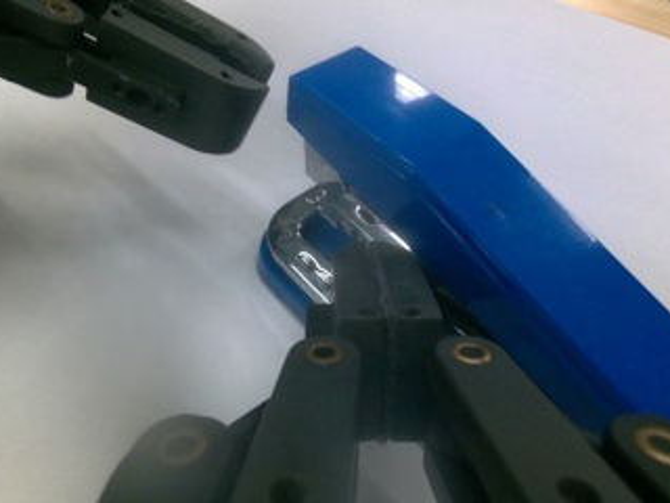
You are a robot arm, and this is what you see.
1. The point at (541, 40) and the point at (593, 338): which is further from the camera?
The point at (541, 40)
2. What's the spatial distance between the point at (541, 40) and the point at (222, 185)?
Approximately 17.4cm
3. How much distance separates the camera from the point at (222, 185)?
Approximately 16.7cm
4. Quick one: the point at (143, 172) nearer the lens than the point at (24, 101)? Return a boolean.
True
